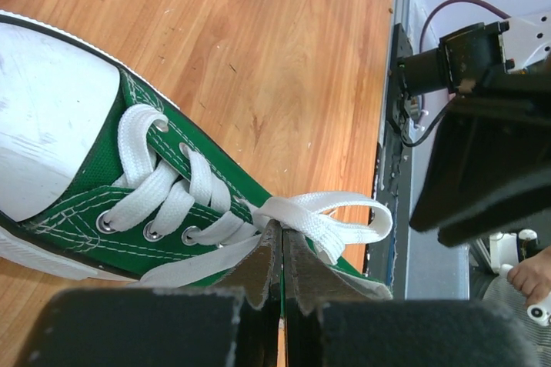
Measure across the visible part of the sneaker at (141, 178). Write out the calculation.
Actual size ≈ 8.6 cm
Opposite edges: (92, 277), (177, 106)
Size in the image = √((177 − 92)² + (277 − 106)²) = 191 px
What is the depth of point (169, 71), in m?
0.20
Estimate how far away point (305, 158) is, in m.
0.30
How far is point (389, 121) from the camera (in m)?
0.48
